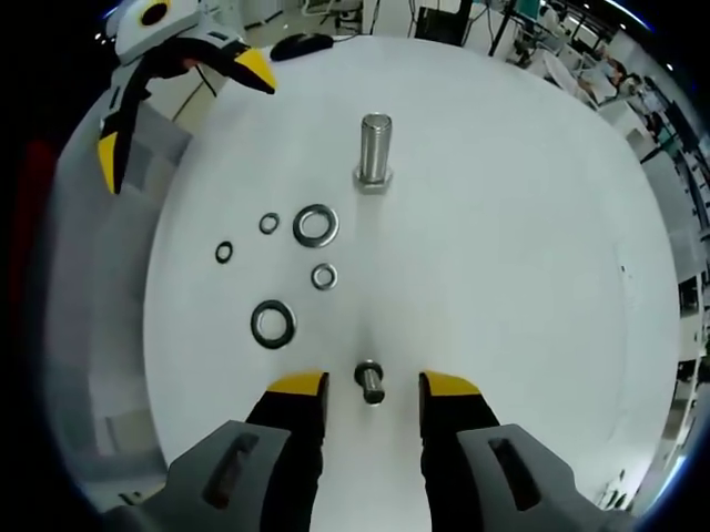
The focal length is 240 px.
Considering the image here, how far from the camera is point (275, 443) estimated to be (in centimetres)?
5.3

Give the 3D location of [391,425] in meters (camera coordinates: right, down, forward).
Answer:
(0.020, 0.112, 0.142)

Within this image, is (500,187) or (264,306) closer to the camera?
(264,306)

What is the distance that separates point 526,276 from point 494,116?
21.4 cm

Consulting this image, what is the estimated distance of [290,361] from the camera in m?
0.153

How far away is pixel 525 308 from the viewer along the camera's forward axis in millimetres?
163

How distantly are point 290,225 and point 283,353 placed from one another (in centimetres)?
9.8

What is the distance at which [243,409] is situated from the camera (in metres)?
0.141

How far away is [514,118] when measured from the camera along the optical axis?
0.228 metres

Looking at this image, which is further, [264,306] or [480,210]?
[480,210]

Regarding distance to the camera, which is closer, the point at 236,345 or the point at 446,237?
the point at 236,345

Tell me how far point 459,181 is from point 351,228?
0.363 feet

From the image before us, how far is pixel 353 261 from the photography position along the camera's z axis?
172 mm

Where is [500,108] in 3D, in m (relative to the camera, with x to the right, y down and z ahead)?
(0.195, -0.229, 0.232)

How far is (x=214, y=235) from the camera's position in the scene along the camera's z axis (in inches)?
6.95

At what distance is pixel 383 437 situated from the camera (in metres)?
0.139

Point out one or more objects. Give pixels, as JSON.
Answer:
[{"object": "small upright bolt", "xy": [371, 377]}]

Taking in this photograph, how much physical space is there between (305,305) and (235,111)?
10.63 inches
